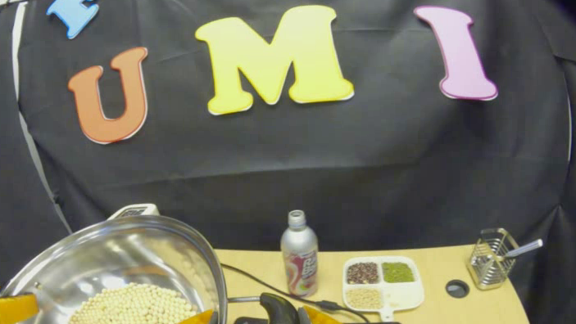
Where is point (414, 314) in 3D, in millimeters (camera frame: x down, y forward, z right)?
(294, 361, 247)

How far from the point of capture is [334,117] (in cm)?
62.8

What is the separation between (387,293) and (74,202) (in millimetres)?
962

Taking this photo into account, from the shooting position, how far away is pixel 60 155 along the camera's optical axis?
2.040 ft

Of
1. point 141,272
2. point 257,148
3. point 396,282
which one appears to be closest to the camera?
point 141,272

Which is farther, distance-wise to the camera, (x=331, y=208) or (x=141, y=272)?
(x=331, y=208)

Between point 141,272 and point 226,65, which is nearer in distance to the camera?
point 141,272

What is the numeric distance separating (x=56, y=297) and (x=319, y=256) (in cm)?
54.0

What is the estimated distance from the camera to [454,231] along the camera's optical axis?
2.099 ft

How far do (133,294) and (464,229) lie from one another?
820 millimetres

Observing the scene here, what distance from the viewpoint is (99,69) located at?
0.595 metres

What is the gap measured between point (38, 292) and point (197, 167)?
0.563 metres

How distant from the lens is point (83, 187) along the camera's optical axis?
0.673 metres

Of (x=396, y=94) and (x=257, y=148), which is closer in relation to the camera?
(x=396, y=94)

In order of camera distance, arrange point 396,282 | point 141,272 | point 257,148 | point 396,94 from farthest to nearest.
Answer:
1. point 257,148
2. point 396,94
3. point 396,282
4. point 141,272

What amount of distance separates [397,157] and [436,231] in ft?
0.911

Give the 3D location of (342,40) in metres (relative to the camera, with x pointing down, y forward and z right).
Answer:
(-0.344, 0.574, 0.140)

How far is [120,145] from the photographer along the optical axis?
0.665 meters

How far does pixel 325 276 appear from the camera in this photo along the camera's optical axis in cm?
50.8

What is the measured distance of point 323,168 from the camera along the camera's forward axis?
66.0 centimetres

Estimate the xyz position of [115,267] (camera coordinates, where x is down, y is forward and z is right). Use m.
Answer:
(0.124, 0.218, -0.186)

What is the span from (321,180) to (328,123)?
165 mm

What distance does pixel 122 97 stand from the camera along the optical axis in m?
0.630
